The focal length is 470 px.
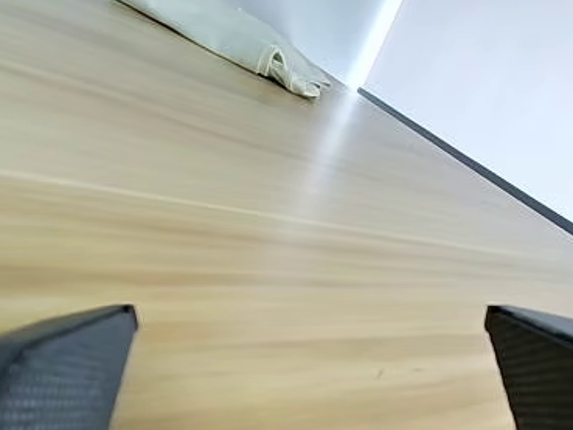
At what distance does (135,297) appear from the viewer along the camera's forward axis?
156 millimetres

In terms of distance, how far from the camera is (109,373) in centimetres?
8.5

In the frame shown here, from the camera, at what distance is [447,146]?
77.5 cm

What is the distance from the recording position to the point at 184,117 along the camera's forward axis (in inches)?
13.17

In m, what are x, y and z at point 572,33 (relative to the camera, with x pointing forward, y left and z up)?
(0.684, -0.379, 0.238)

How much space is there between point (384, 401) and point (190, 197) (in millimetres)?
132

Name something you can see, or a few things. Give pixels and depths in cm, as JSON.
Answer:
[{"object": "pale folded cloth", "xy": [213, 24], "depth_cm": 59.6}]

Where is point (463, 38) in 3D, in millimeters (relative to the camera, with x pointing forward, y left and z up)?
(800, -276, 272)

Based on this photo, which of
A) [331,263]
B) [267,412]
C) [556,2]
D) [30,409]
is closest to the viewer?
[30,409]

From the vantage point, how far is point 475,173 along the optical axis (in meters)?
0.720

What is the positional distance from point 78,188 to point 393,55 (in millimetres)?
789

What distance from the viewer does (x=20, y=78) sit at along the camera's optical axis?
26.3 centimetres

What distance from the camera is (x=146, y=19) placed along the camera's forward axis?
56.5 cm

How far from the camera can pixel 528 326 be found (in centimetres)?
8.3

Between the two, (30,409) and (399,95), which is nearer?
(30,409)

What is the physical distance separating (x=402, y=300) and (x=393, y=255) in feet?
0.164

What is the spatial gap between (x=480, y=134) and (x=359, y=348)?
2.124 feet
